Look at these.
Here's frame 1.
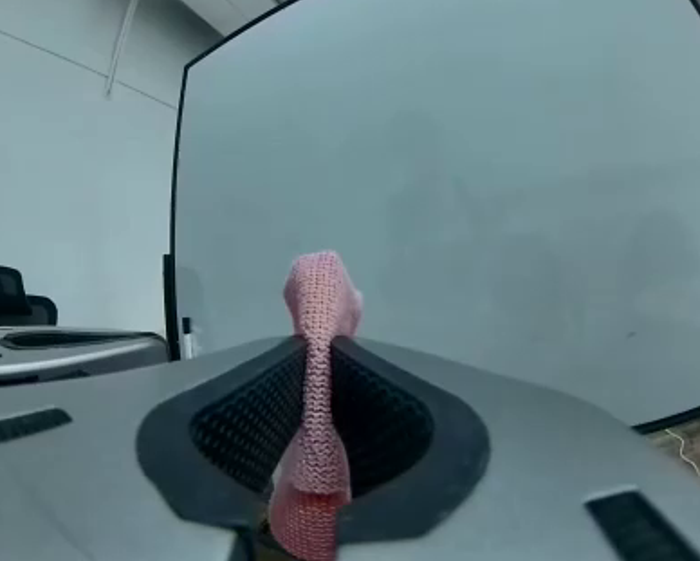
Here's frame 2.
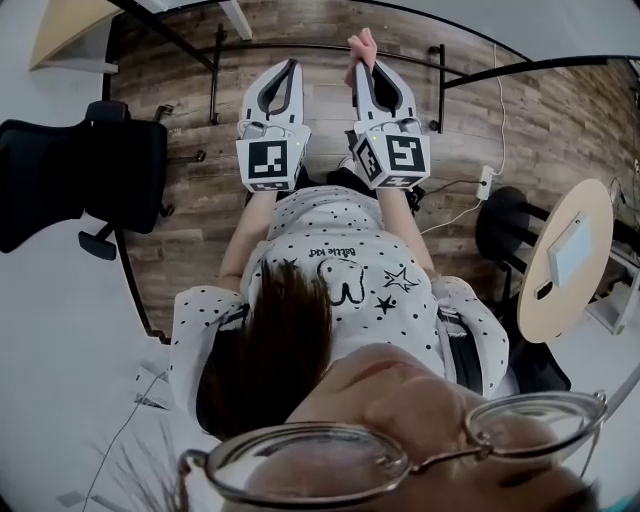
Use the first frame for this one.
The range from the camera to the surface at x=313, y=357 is 11cm.
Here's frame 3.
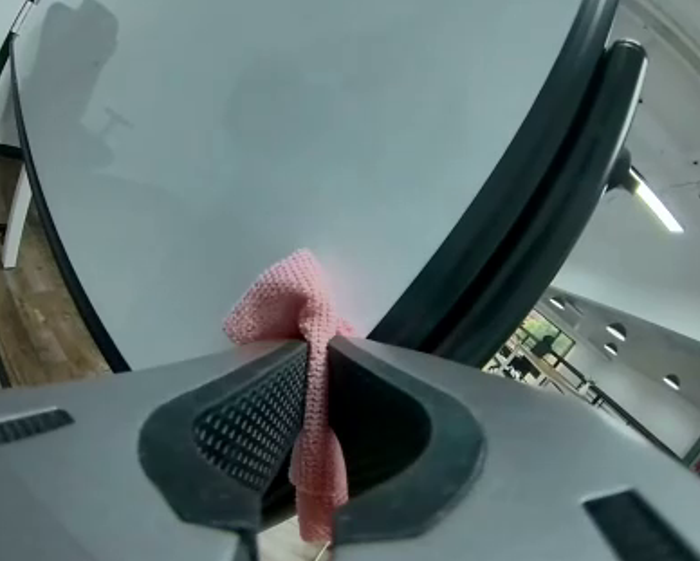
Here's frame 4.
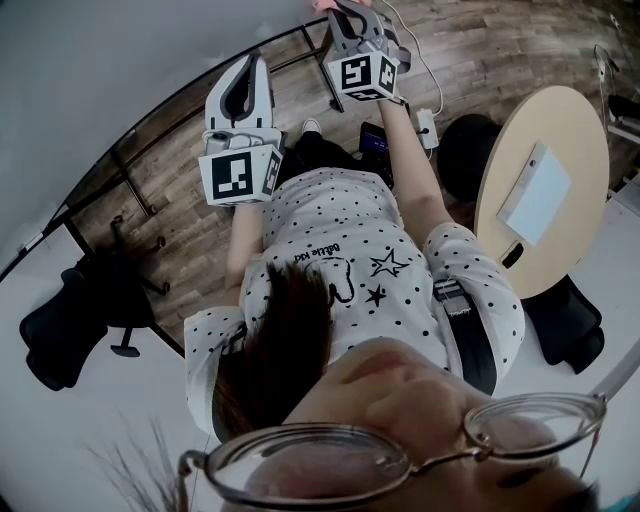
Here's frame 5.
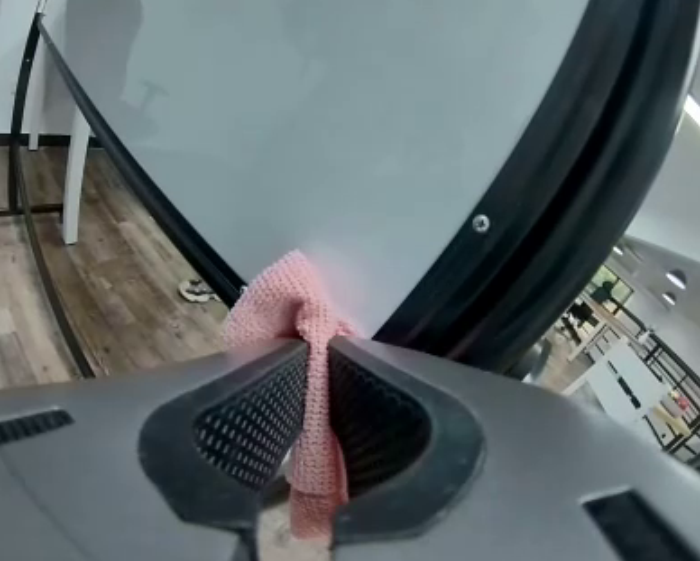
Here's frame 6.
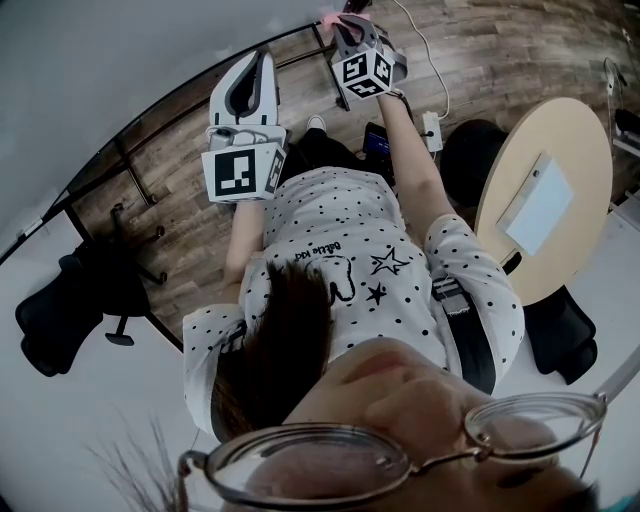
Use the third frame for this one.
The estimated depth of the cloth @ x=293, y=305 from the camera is 12cm.
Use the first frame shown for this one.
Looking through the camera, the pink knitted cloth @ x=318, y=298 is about 12cm away.
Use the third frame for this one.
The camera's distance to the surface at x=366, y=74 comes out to 11cm.
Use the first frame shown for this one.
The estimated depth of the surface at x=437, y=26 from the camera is 31cm.
